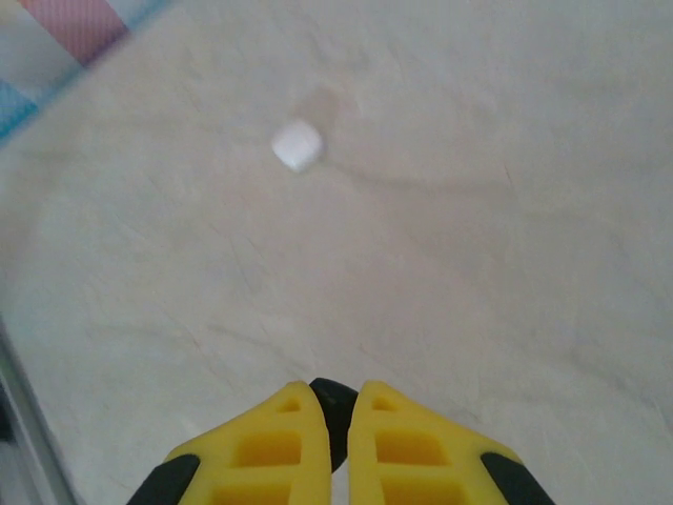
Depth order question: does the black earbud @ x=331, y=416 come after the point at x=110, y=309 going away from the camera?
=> no
